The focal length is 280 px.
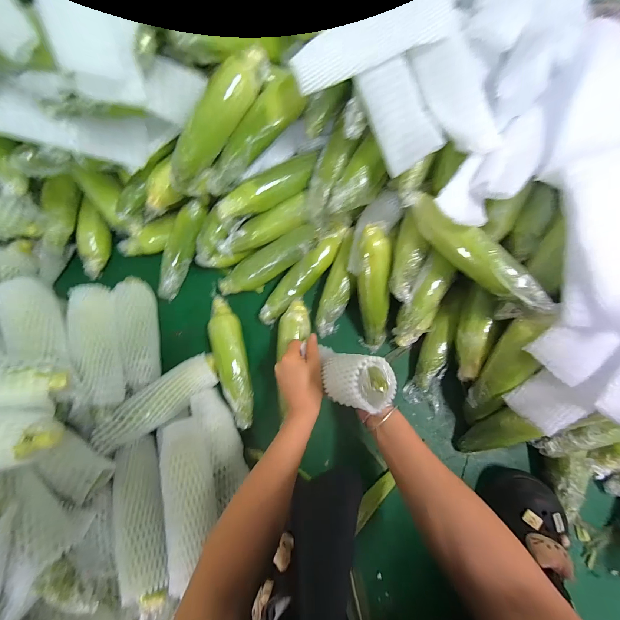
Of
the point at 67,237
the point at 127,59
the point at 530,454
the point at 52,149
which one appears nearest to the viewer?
the point at 127,59

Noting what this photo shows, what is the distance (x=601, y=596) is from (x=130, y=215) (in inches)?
38.84

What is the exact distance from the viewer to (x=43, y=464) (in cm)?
38.4

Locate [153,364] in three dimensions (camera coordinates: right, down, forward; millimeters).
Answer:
(-287, 100, 516)

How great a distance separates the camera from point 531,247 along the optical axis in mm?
406

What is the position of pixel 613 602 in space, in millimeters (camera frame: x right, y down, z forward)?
(448, 431, 415)

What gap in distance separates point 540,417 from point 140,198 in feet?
2.34

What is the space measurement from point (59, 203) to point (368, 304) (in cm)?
62.7

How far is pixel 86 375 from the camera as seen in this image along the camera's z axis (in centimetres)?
43.7

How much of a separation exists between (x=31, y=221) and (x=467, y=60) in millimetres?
757

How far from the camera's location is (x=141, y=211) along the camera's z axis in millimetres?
543

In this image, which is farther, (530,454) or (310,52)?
(530,454)

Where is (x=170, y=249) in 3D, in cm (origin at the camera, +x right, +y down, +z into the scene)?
(-27.0, -11.8, 54.2)

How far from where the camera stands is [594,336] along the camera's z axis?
338 millimetres

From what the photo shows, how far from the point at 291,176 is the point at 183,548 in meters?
0.57

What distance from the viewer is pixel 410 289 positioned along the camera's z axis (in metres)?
0.47

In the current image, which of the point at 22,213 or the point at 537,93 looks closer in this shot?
the point at 537,93

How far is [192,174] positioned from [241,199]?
8.3 cm

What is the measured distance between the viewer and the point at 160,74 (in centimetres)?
37.6

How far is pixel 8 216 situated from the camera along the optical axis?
0.50m

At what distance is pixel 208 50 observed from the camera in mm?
398

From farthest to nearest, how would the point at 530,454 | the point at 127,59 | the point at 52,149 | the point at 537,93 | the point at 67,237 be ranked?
the point at 67,237 > the point at 530,454 > the point at 52,149 > the point at 537,93 > the point at 127,59

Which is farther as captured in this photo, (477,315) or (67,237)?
(67,237)
